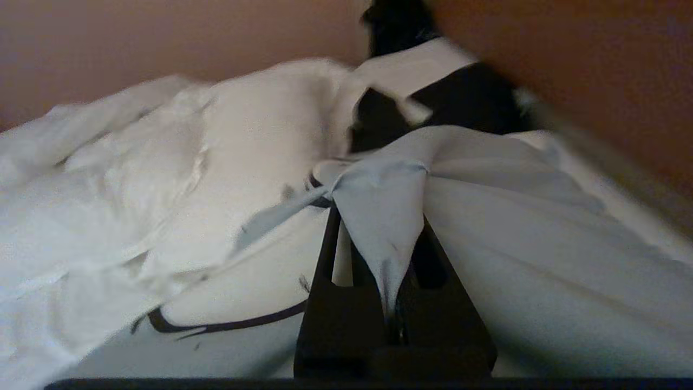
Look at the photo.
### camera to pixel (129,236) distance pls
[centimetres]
84.9

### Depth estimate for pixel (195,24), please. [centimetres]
190.0

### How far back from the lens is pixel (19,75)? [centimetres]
200.0

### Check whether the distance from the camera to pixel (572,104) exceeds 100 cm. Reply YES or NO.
NO

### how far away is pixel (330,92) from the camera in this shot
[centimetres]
119.6

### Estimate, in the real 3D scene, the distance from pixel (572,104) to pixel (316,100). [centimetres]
66.5

